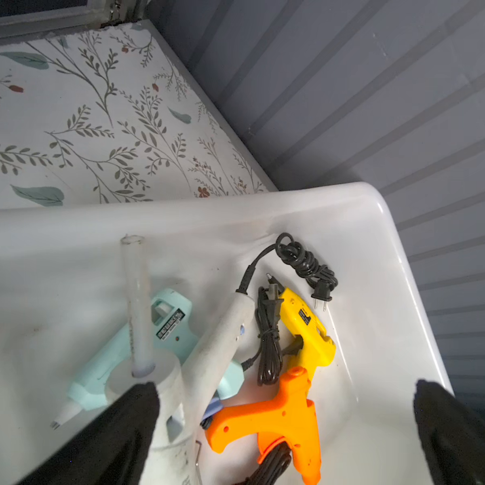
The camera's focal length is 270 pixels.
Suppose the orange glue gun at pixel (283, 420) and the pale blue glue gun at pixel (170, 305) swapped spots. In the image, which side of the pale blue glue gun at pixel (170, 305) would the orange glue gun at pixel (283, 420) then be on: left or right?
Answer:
left
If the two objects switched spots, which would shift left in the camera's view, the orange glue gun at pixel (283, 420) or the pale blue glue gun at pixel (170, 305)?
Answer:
the orange glue gun
